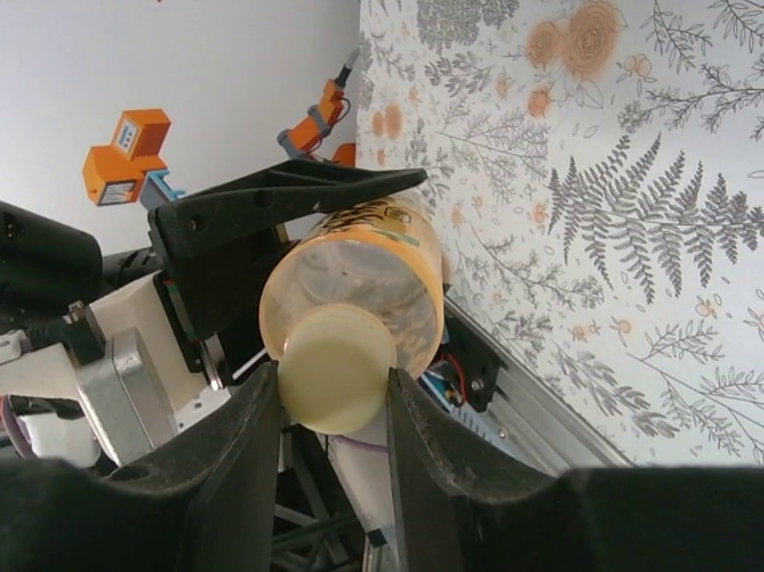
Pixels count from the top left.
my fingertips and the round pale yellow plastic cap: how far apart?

Around 13 mm.

